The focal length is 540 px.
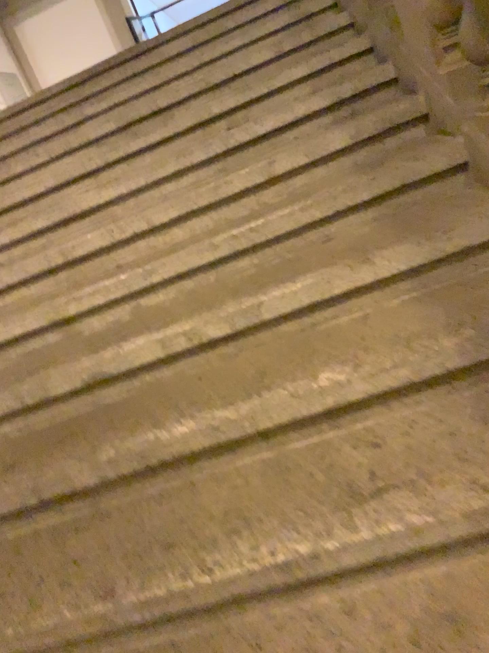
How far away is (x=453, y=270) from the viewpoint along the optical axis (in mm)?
1520

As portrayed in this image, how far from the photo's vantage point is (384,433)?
1.27 meters

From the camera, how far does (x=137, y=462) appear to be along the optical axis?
1427mm

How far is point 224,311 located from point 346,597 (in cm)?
88

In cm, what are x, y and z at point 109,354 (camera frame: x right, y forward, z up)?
(-43, 176, -11)

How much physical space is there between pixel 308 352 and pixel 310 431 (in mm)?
209

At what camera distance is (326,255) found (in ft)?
5.64

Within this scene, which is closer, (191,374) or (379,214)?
(191,374)

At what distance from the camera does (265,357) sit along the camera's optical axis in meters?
1.53

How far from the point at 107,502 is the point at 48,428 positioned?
0.34 m

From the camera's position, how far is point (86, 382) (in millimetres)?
1744

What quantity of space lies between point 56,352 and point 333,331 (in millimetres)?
950

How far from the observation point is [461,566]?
105 cm

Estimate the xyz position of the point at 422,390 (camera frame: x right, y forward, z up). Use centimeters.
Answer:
(45, 136, -18)

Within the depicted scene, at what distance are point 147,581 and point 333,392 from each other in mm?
586

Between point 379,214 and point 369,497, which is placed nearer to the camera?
point 369,497

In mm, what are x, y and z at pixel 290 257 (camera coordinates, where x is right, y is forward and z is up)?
(154, 1775, 202)

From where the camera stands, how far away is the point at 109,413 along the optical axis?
63.4 inches

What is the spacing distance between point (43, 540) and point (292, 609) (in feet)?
2.27

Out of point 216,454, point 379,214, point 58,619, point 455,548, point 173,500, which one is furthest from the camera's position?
point 379,214

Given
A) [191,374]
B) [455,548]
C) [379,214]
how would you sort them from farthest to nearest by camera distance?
1. [379,214]
2. [191,374]
3. [455,548]

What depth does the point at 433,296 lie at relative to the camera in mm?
1470

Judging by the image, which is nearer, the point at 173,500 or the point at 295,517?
the point at 295,517
